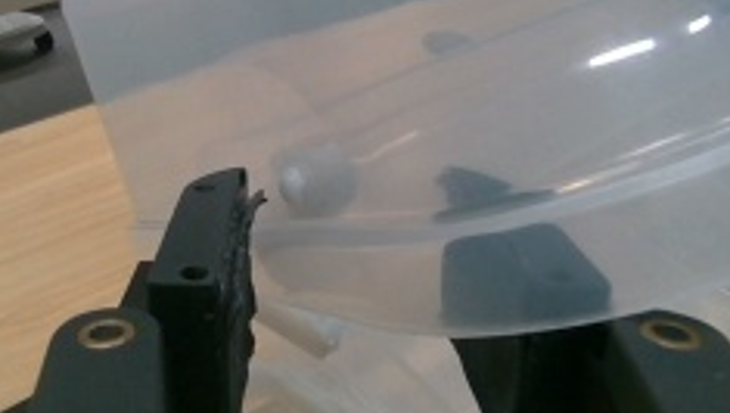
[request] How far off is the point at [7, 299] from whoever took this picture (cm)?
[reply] about 33.1 centimeters
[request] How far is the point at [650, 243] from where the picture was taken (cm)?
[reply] about 7.7 centimeters
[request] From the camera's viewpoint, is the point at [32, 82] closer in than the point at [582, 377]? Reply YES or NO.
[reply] NO
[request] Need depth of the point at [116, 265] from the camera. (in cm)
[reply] about 35.5 centimeters
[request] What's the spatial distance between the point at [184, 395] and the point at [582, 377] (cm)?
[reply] about 4.6 centimeters
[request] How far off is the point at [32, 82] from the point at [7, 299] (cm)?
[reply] about 154.1 centimeters
